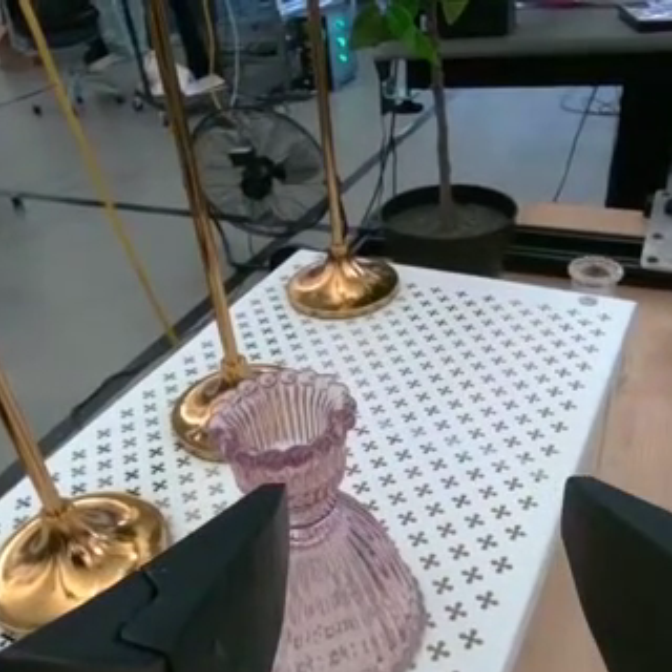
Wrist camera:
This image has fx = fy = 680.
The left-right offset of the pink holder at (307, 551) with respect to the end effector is 1.0 inches to the left.
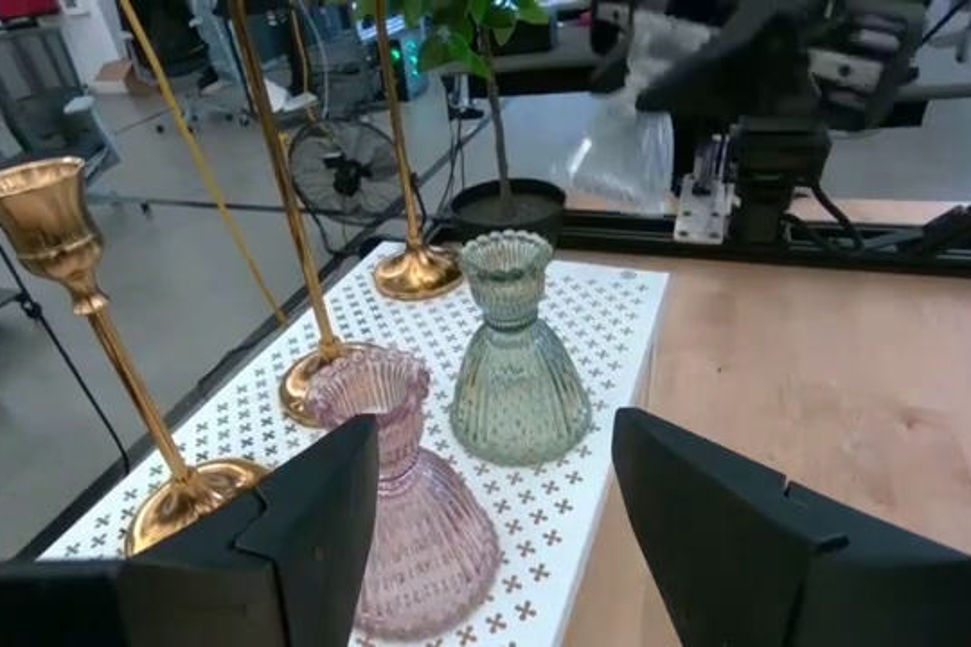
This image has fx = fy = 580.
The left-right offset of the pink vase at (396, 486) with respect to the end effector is 1.0 inches to the left.
